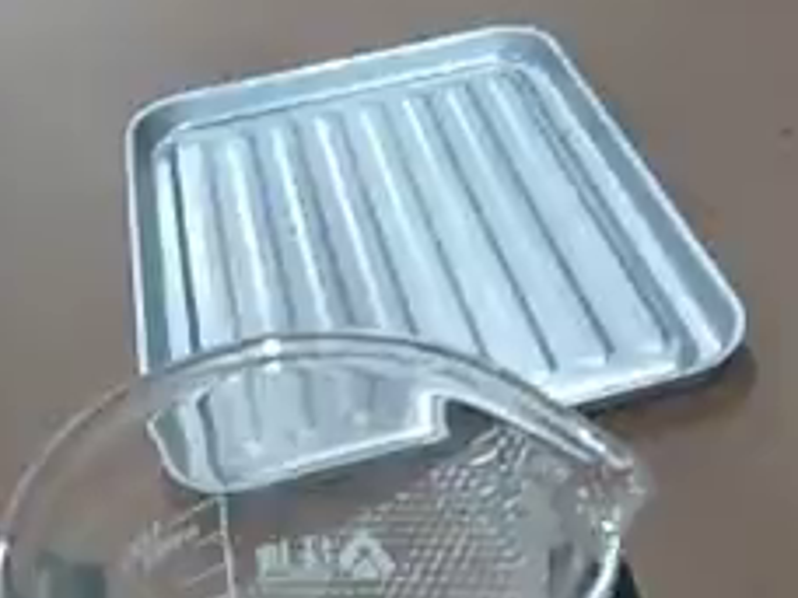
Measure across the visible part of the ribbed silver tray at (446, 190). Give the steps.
Actual span: about 21.0 cm
Edges: (135, 238), (677, 211)
Apparent span = sqrt((677 - 135)^2 + (238 - 211)^2) = 543 px
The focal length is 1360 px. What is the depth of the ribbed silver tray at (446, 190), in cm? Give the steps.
Depth = focal length * actual span / apparent span = 1360 * 21.0 / 543 = 52.6 cm
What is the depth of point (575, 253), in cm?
48.9
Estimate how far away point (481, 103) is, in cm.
59.1
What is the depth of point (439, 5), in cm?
70.1
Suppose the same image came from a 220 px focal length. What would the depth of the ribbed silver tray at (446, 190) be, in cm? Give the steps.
Depth = focal length * actual span / apparent span = 220 * 21.0 / 543 = 8.5 cm
